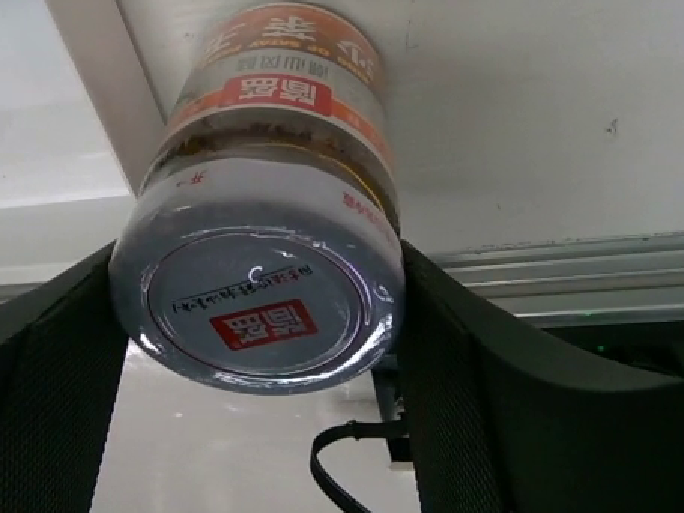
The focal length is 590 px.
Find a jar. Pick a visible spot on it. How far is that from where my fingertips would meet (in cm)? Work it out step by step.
Where the fingertips would meet: pixel (264, 252), depth ≈ 14.9 cm
Jar: pixel (260, 282), depth ≈ 11.3 cm
Forward = object depth − fingertip depth = 11.3 − 14.9 = -3.6 cm
Right of the fingertips ≈ 0.1 cm
Down from the fingertips ≈ 0.2 cm
Total distance = √(forward² + right² + down²) = √((-3.6)² + 0.1² + 0.2²) = 3.6 cm
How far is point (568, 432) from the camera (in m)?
0.053
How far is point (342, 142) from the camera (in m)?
0.126
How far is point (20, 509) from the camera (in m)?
0.084
